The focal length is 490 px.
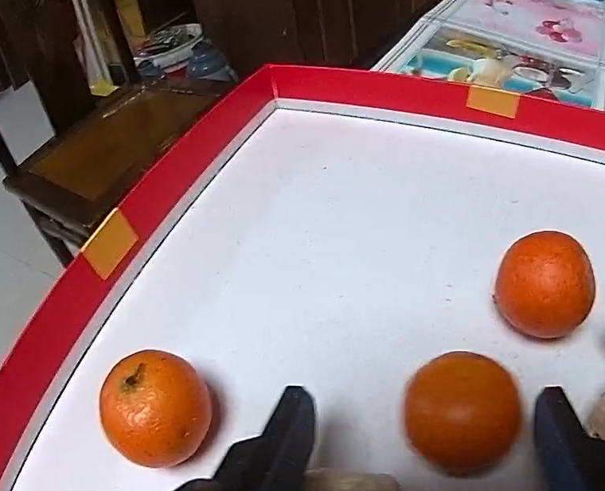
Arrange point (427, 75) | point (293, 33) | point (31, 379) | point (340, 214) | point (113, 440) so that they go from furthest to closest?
point (293, 33)
point (427, 75)
point (340, 214)
point (31, 379)
point (113, 440)

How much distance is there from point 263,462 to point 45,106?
3.455 feet

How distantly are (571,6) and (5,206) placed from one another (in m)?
2.106

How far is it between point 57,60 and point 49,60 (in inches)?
0.73

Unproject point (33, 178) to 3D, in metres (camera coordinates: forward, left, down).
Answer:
(0.877, 0.549, -0.135)

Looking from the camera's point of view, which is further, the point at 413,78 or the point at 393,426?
the point at 413,78

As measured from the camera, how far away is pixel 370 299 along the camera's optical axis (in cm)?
17.2

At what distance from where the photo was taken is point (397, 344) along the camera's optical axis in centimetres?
15.7

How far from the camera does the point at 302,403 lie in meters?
0.115

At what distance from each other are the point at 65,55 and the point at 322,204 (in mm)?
958

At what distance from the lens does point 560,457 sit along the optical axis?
0.084 meters

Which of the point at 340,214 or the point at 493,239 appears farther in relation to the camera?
the point at 340,214

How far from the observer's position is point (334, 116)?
263 millimetres

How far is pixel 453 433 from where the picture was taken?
11.3 centimetres

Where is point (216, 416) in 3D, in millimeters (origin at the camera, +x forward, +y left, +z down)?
(151, 30, 54)

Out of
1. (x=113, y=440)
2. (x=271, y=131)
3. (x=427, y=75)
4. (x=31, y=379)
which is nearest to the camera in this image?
(x=113, y=440)

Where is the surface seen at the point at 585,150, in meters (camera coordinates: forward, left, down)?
(0.207, -0.135, -0.049)

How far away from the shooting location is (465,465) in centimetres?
11.5

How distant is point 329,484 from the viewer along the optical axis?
10.9 cm

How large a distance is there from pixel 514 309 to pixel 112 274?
6.03 inches

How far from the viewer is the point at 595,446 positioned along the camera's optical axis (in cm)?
7.9

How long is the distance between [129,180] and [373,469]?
0.742 m

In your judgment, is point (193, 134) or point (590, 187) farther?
point (193, 134)
